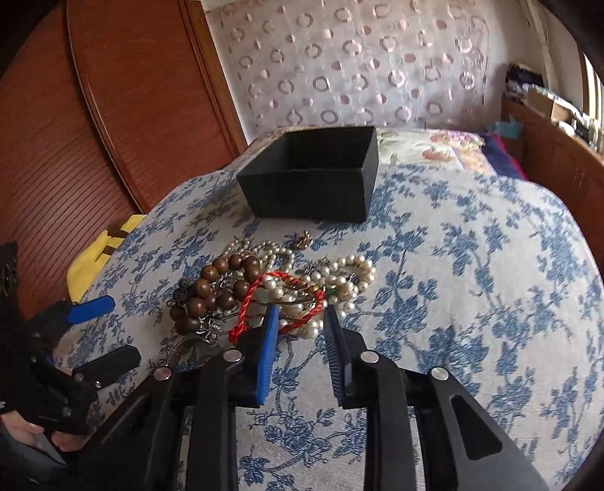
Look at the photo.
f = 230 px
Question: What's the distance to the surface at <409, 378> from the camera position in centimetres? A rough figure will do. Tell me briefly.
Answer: The surface at <409, 378> appears at a camera distance of 7 cm.

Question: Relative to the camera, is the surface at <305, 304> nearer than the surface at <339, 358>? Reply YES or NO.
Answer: NO.

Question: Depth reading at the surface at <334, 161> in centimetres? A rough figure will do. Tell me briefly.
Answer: From where the picture was taken, the surface at <334, 161> is about 29 cm away.

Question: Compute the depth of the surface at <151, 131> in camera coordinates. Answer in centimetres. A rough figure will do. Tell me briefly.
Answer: From where the picture was taken, the surface at <151, 131> is about 75 cm away.

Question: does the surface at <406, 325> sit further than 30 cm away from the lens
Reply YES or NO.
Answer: NO.

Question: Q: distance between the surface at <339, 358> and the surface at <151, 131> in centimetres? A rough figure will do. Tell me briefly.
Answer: The distance of the surface at <339, 358> from the surface at <151, 131> is about 110 cm.

